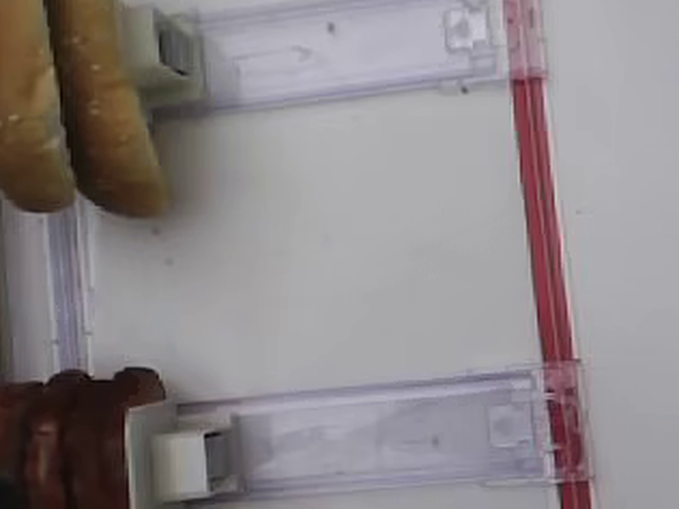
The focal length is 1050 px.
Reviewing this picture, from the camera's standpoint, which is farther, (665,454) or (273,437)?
(273,437)

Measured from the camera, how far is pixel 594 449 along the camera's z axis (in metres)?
0.33

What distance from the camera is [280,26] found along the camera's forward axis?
360 millimetres

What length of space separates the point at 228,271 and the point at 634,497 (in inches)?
6.00

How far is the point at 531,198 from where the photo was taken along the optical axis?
1.121ft

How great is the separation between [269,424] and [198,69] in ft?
0.40

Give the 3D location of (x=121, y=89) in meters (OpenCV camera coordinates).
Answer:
(-0.059, -0.045, 0.291)

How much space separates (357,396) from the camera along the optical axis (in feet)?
1.14

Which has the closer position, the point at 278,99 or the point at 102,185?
the point at 102,185

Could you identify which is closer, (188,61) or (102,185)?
(102,185)

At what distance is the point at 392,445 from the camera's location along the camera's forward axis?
344mm

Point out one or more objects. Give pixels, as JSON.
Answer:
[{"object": "clear rail", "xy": [368, 434]}]

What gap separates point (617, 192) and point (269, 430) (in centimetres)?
13.9

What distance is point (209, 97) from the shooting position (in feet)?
1.19

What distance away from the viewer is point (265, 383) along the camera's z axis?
13.88 inches

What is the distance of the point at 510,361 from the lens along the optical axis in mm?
339

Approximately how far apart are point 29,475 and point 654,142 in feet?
0.71

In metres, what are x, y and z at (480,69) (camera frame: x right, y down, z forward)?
(0.047, -0.061, 0.347)
